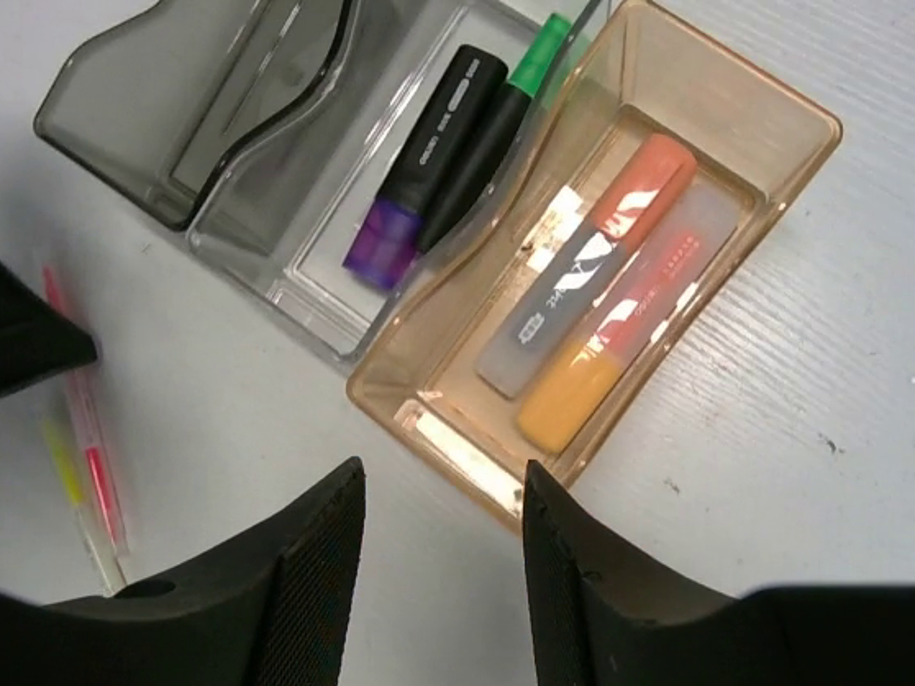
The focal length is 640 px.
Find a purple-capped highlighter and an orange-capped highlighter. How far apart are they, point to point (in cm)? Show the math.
Purple-capped highlighter: pixel (379, 258), depth: about 26.5 cm
Orange-capped highlighter: pixel (591, 361), depth: about 24.7 cm
Gap across the image: about 9.5 cm
Depth gap = 26.5 - 24.7 = 1.8 cm
Straight-line distance = sqrt(gap across the image^2 + depth gap^2) = sqrt(9.5^2 + 1.8^2) = 9.7 cm
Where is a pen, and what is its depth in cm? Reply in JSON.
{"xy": [77, 384], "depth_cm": 31.1}
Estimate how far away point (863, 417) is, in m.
0.24
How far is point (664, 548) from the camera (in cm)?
26.0
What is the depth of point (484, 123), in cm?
25.4
